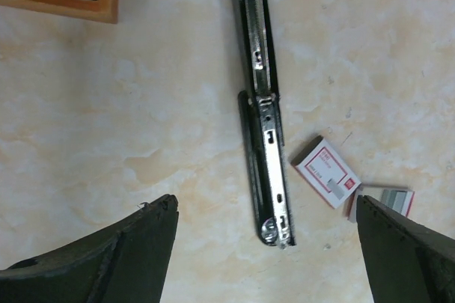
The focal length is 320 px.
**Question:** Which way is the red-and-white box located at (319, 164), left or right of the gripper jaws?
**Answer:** Right.

